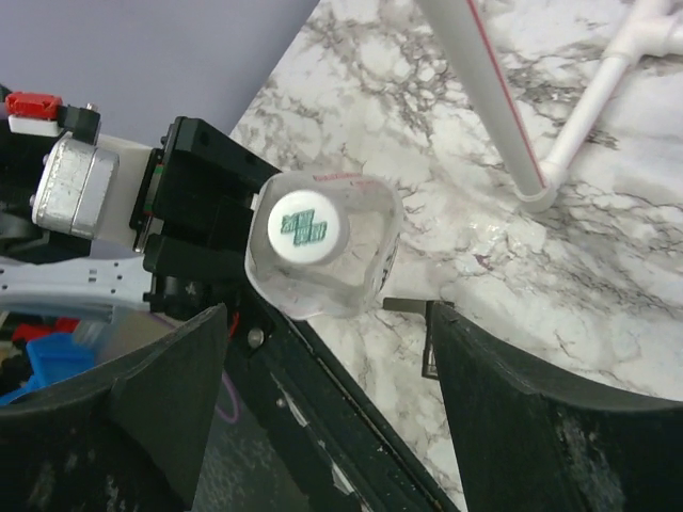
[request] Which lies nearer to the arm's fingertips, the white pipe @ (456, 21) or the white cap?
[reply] The white cap
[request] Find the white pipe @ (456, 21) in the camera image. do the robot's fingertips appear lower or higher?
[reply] Lower
